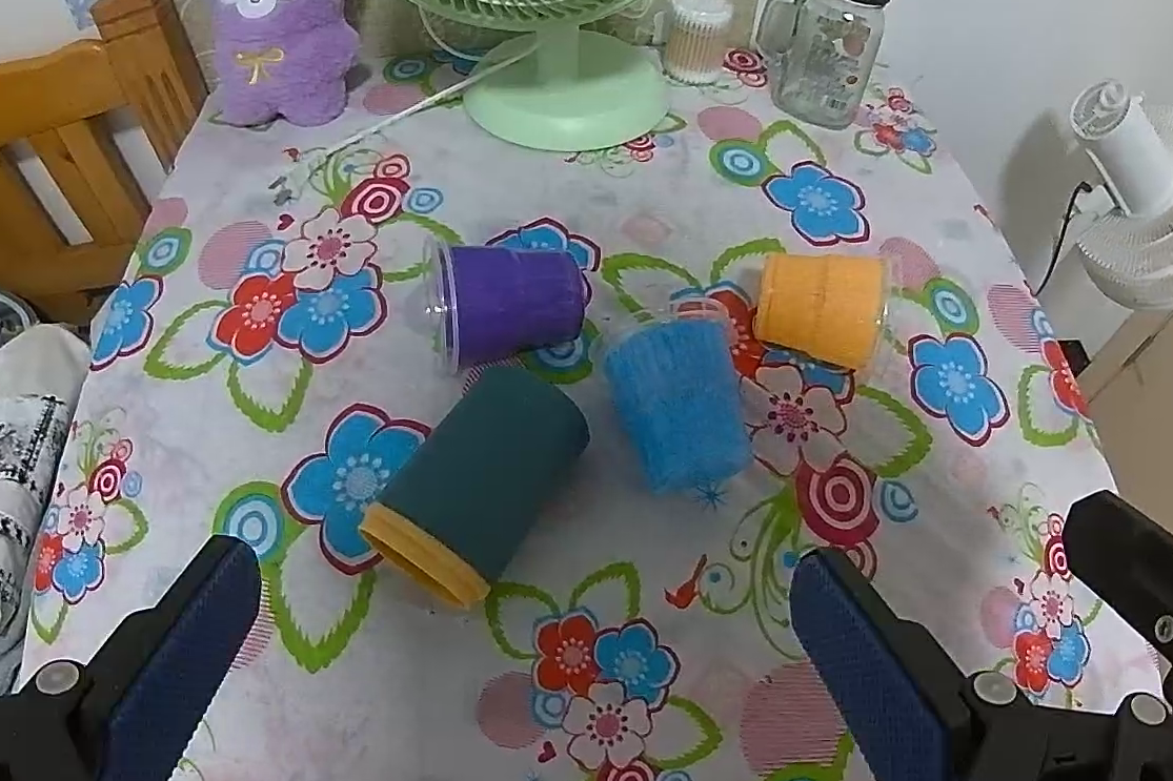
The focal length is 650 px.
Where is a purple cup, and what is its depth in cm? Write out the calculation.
Position in the image: (500, 300)
Opposite edges: (428, 305), (584, 307)
Size in pixels = √((584 − 428)² + (307 − 305)²) = 156 px
True size ≈ 8.4 cm
Depth = focal length × true size ÷ size in pixels = 650 × 8.4 ÷ 156 = 35.0 cm
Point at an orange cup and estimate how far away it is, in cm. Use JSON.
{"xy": [821, 304], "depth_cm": 32.6}
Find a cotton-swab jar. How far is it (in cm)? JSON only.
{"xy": [699, 43], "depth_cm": 50.0}
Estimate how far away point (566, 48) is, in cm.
47.6
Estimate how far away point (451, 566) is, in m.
0.259
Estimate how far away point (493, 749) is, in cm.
25.7
